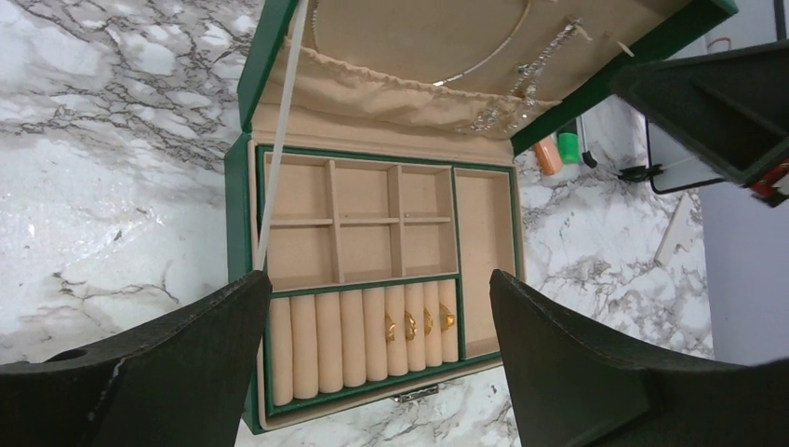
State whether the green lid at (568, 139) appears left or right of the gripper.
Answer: right
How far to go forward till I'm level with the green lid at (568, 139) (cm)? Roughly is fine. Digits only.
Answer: 30
